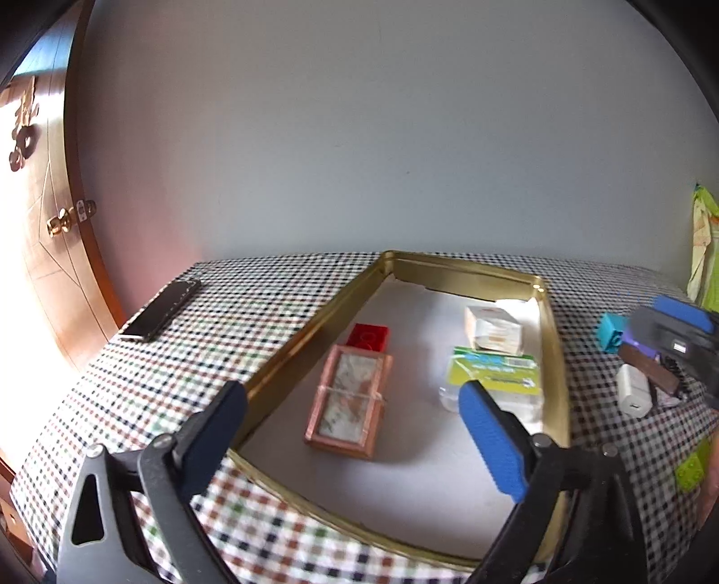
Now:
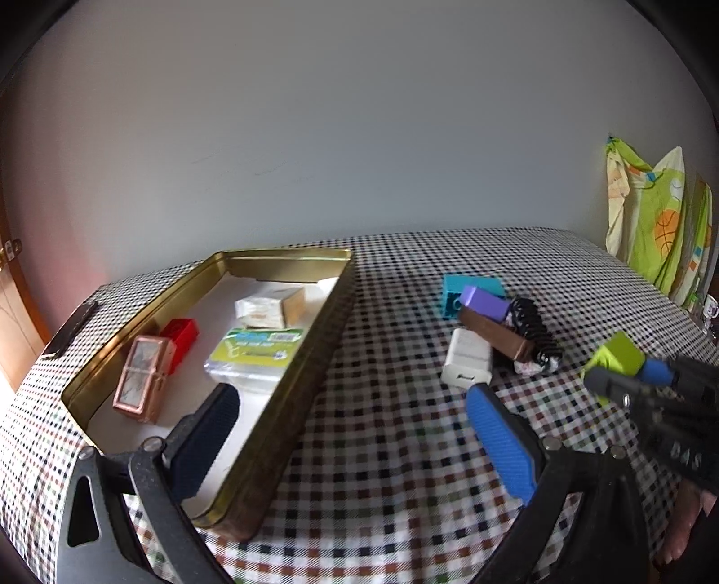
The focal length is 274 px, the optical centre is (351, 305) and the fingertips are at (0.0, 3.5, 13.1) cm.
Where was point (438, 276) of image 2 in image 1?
[586, 309]
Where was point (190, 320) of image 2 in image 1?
[384, 328]
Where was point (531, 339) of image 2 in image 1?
[680, 378]
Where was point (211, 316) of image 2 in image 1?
[394, 325]
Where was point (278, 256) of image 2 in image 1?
[444, 265]
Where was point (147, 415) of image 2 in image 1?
[369, 452]
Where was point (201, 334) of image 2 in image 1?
[391, 347]
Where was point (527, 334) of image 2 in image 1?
[673, 373]
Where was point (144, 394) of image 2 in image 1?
[366, 425]
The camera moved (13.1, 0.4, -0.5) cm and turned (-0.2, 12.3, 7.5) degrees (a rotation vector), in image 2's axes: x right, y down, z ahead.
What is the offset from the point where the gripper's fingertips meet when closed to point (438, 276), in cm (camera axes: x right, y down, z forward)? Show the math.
Match in image 1: (586, 309)
Lens distortion: too large to triangulate
Estimated depth ≈ 31.7 cm
Right of the camera ≈ 10.4 cm
Down from the camera ≈ -3.4 cm
Offset = (right, down, depth) - fingertips = (10.4, -3.4, 31.7) - (0.0, 3.5, 13.1) = (10.4, -6.9, 18.6) cm
Between the fingers? no
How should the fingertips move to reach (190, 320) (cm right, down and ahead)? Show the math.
Match in image 1: (384, 328)
Lens distortion: too large to triangulate
Estimated depth ≈ 21.5 cm
Right of the camera ≈ -14.5 cm
Down from the camera ≈ 1.3 cm
Offset = (right, down, depth) - fingertips = (-14.5, 1.3, 21.5) - (0.0, 3.5, 13.1) = (-14.5, -2.2, 8.4) cm
Between the fingers? no
